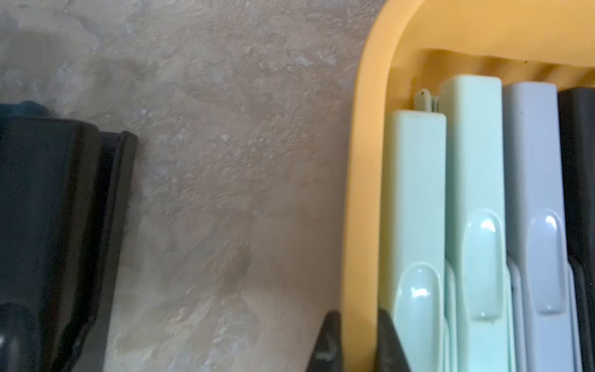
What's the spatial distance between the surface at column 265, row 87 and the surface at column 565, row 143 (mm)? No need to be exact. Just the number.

130

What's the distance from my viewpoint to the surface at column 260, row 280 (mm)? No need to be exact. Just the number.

151

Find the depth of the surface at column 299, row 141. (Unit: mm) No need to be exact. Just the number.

152

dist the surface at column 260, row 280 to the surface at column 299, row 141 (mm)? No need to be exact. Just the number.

54

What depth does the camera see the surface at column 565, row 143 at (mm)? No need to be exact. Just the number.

129

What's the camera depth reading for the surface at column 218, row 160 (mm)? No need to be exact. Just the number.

151

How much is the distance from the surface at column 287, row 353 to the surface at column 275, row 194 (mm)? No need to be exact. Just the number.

58

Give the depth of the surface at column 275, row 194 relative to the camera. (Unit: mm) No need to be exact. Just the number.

152

